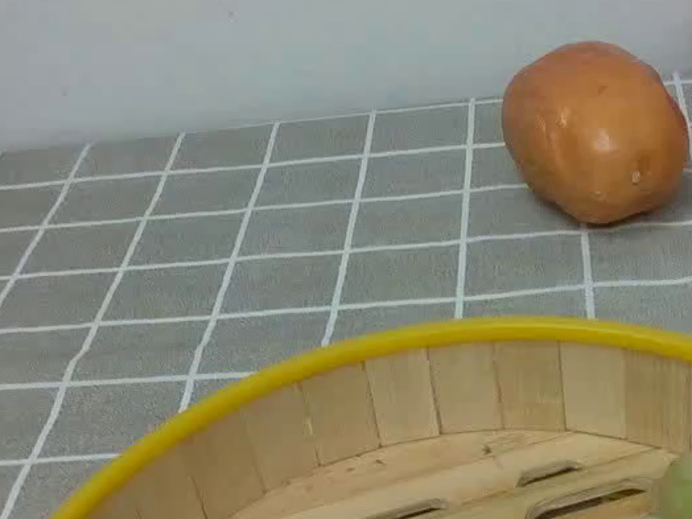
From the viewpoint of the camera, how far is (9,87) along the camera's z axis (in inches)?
23.75

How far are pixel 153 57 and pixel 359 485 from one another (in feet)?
1.020

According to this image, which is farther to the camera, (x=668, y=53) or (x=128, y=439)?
(x=668, y=53)

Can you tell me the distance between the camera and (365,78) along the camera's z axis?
589mm

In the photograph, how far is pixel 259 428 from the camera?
13.24 inches

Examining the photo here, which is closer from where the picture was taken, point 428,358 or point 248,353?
point 428,358

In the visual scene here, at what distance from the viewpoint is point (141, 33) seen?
58.2 cm

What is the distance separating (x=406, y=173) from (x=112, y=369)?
16.3 centimetres

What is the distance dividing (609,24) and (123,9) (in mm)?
228

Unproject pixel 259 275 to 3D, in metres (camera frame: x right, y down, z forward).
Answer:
(-0.034, 0.006, 0.470)

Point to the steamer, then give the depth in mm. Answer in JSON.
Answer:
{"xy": [468, 388], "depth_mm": 351}

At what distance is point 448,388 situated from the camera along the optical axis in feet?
1.149

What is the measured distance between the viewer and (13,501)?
377 mm

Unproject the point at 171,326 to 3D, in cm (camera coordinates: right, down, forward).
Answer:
(-6.5, 2.5, 44.8)

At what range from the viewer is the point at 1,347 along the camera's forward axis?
1.489 ft

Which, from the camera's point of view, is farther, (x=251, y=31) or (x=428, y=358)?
(x=251, y=31)

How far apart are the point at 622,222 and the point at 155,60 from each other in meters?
0.251

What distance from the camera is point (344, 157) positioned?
0.545 metres
